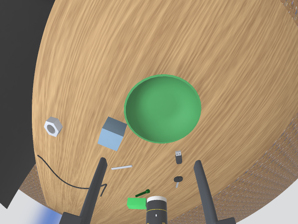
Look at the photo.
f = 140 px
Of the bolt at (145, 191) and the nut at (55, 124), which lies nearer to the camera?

nut

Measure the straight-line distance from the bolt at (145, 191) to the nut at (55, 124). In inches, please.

12.1

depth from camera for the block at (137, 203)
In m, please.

0.390

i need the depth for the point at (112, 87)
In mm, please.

234

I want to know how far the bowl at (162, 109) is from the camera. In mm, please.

246

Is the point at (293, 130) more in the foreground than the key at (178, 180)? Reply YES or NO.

NO.

